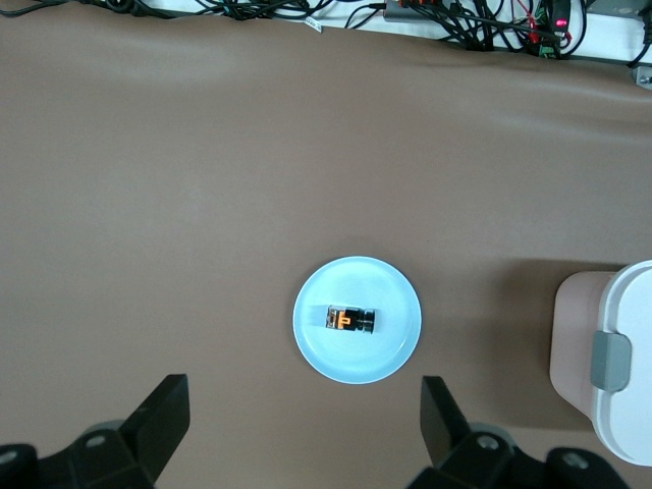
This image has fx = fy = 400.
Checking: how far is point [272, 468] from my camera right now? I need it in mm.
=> 591
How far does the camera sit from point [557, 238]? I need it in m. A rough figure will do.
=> 0.60
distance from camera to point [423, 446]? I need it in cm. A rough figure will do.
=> 60
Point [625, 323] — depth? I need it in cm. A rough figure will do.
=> 44
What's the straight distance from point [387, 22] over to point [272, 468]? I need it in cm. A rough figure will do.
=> 69
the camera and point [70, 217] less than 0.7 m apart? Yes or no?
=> yes
